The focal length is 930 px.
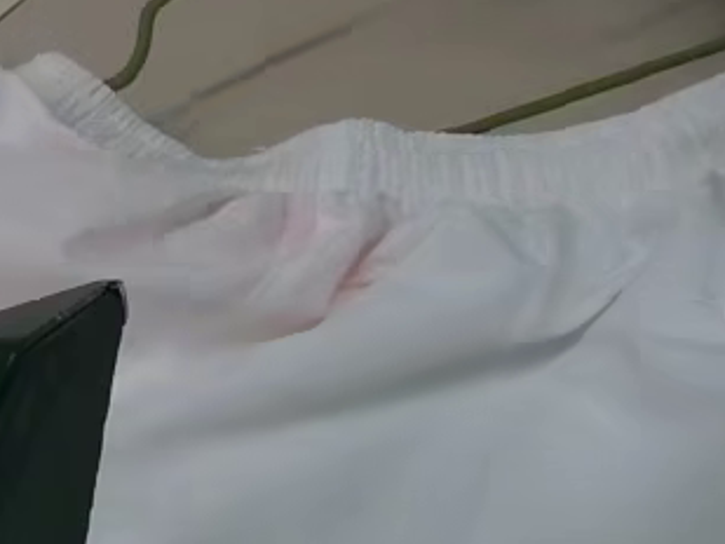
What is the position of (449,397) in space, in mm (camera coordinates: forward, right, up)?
(216, 20, -29)

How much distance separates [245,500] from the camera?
19.6 centimetres

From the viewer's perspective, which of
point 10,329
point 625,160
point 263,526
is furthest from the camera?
point 625,160

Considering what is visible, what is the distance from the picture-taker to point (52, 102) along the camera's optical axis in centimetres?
26.6

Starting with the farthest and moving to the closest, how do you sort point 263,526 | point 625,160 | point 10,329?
point 625,160, point 263,526, point 10,329

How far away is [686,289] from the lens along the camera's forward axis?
238 millimetres

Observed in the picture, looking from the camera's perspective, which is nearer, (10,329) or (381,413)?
(10,329)

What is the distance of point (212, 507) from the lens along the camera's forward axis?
0.636 feet

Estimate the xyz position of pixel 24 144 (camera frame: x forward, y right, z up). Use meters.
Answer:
(0.255, -0.095, 0.036)

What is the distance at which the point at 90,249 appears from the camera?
235 millimetres

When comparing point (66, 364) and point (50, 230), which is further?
point (50, 230)

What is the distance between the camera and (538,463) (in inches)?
8.12

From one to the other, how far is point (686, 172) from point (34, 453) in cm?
22.6

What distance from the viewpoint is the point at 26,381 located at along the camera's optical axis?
7.5 cm

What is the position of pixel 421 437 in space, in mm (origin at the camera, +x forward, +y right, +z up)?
(209, 13, -37)

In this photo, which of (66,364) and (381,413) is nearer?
(66,364)

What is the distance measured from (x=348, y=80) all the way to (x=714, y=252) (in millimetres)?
128

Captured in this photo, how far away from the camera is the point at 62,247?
23.4cm

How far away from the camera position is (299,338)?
223mm

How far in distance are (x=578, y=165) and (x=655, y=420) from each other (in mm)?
83

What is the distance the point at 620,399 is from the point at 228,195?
0.381ft

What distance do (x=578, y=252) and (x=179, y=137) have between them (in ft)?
0.42

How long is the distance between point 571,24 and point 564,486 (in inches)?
7.19
